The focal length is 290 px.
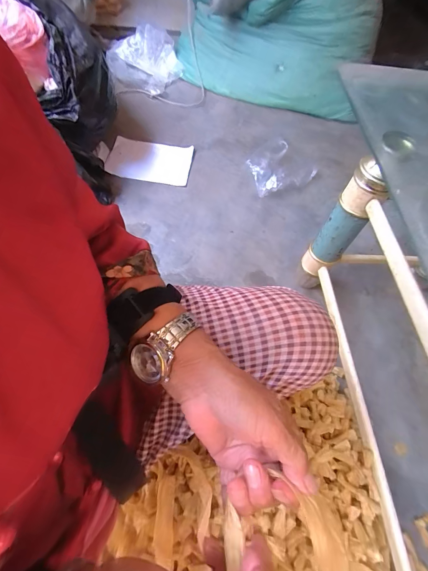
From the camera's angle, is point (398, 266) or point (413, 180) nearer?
point (413, 180)

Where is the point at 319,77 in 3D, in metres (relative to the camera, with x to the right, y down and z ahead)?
(0.449, -0.884, 1.146)

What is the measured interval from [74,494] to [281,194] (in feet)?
3.126

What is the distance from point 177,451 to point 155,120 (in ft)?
3.950

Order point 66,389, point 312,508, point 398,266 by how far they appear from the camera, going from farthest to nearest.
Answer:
point 398,266, point 312,508, point 66,389

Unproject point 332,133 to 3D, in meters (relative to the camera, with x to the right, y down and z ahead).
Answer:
(0.511, -0.656, 1.184)

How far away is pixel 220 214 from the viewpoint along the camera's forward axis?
92.0 centimetres

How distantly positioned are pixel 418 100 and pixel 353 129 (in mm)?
769

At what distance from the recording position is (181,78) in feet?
4.179

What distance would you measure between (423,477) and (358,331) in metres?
0.314

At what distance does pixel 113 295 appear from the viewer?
0.262 metres

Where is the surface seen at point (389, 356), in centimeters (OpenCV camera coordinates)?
(43.8, 17.4, 73.6)

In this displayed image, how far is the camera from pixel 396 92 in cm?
50.2

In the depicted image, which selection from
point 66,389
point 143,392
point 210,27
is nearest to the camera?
point 66,389

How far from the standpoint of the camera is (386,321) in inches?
30.61

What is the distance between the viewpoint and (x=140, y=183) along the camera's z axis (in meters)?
0.956

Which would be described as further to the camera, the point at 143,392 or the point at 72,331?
the point at 143,392

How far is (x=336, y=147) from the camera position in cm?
114.7

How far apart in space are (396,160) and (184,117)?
0.990 m

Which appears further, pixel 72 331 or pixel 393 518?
pixel 393 518

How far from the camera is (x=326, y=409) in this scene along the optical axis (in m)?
0.569

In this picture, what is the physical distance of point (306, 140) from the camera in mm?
1168

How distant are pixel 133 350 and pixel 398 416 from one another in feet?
2.329
